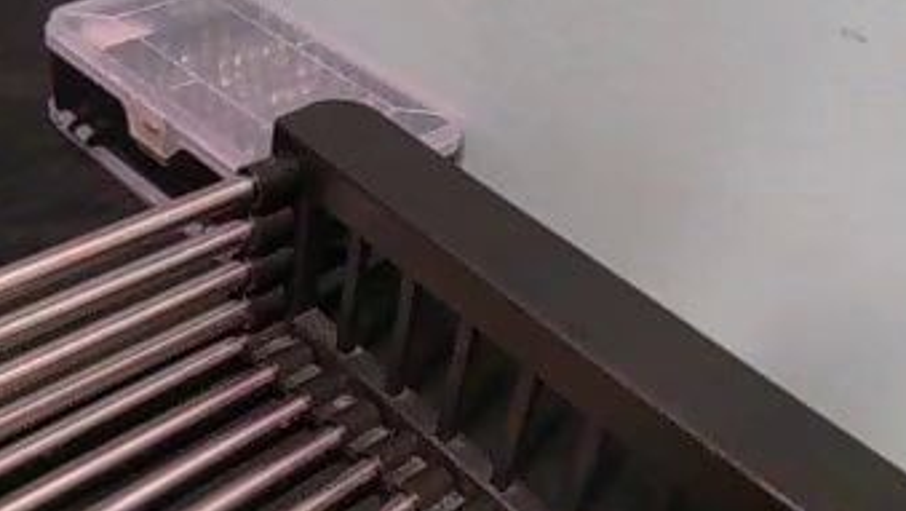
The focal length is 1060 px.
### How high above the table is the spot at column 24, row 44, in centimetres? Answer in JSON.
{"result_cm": 0.0}

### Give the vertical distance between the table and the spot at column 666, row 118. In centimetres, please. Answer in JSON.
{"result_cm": 9.0}

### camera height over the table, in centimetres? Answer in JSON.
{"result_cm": 25.3}

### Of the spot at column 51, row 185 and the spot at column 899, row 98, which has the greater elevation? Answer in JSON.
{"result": "spot at column 899, row 98"}

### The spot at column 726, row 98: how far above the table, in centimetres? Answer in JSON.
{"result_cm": 10.6}

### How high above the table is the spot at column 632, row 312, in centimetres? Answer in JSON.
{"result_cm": 8.8}

